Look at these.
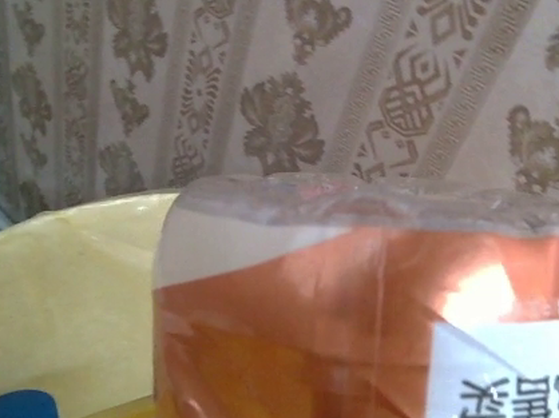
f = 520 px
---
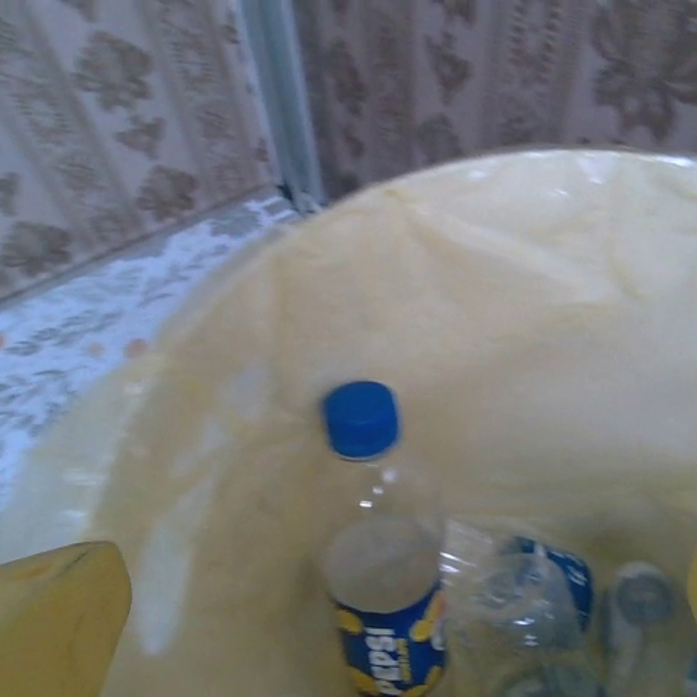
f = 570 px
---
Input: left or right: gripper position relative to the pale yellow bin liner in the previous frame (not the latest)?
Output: right
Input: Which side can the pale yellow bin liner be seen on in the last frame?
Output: right
